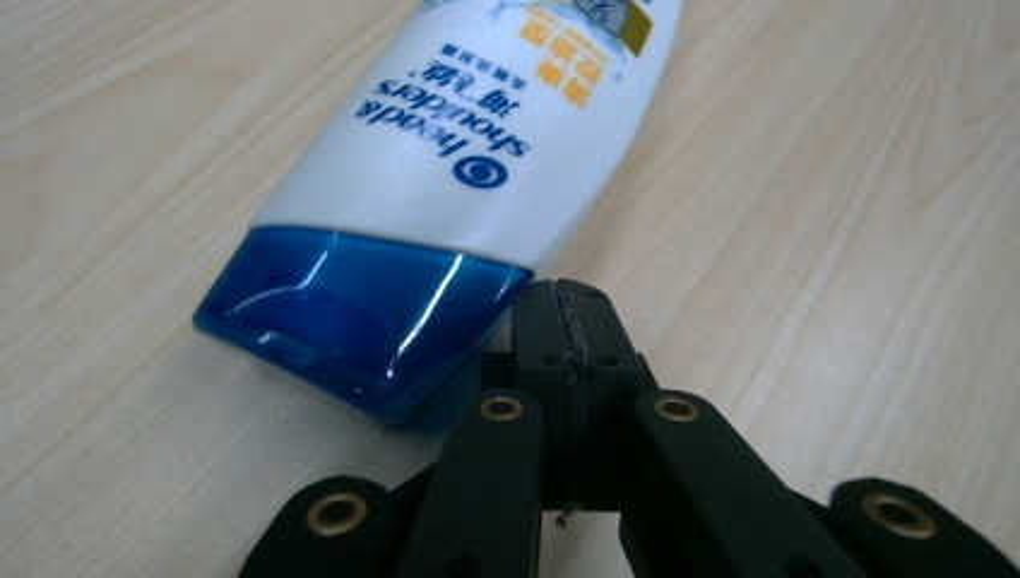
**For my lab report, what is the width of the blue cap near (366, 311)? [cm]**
2.9 cm

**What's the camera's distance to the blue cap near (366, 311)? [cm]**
9.6 cm

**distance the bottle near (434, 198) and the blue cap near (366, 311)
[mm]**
26 mm

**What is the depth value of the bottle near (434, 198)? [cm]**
10.2 cm

